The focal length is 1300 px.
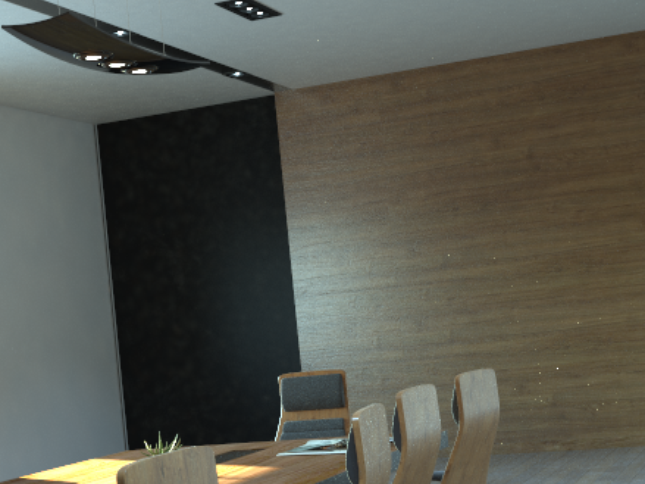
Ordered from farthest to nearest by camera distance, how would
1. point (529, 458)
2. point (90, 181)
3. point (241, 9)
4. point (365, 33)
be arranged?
point (90, 181), point (529, 458), point (365, 33), point (241, 9)

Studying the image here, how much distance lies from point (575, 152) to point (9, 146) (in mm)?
5280

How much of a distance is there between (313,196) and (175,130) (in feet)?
5.68

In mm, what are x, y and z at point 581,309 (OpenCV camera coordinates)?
(2371, 621, 11906)

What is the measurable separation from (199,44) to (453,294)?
3503 millimetres

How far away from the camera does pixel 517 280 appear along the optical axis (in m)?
12.1

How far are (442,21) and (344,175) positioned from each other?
2519mm

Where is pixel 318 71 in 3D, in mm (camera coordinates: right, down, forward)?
(-40, -1574, 12204)

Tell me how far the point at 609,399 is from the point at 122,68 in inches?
293

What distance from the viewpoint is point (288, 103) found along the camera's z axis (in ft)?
42.6

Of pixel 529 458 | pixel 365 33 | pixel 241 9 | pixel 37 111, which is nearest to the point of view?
pixel 241 9

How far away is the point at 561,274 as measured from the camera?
39.3 feet

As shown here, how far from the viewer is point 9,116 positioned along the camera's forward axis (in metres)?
12.4

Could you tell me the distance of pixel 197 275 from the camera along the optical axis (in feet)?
44.0

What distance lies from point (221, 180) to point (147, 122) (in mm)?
1043

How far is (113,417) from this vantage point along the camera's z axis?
1353cm

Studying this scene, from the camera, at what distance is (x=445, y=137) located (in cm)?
1241

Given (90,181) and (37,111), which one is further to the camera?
(90,181)

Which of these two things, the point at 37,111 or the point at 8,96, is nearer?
the point at 8,96

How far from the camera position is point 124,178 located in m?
13.8

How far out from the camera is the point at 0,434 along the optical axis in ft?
38.3

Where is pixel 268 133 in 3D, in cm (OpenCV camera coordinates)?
(-55, -109, 1318)

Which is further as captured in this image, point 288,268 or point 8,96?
point 288,268
